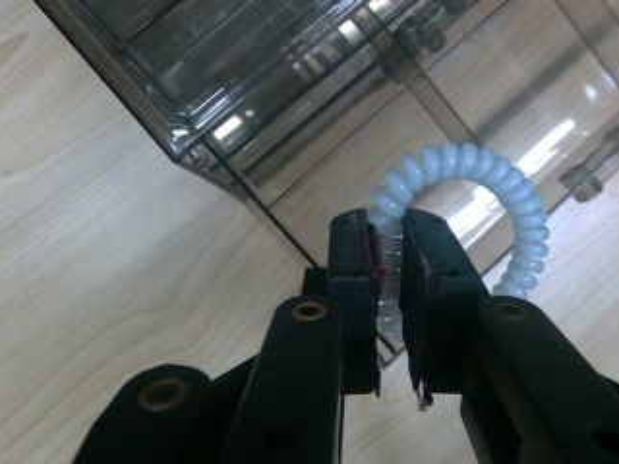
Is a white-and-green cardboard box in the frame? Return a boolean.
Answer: False
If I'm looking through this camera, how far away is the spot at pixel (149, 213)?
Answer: 23.4 cm
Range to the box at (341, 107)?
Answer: 23.2 cm
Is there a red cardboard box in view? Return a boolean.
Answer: False
